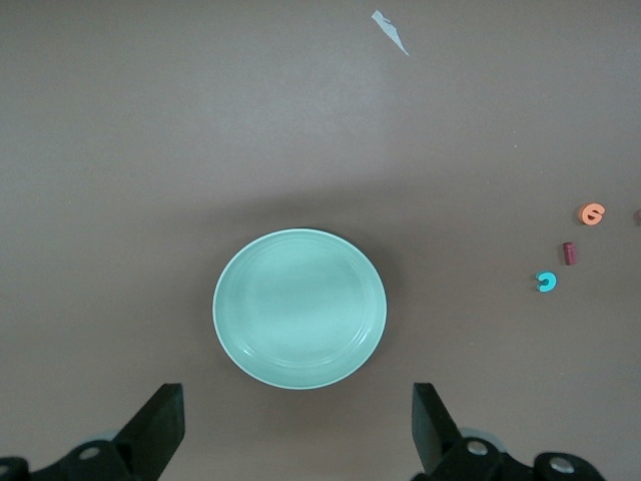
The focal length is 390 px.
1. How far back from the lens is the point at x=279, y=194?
About 43.4 centimetres.
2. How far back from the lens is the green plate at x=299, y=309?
About 46.3 centimetres.
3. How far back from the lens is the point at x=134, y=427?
About 11.6 centimetres.
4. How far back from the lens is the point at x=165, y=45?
About 39.3 centimetres.
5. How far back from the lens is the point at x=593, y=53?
About 41.3 centimetres.
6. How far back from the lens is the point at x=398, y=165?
About 43.2 centimetres.
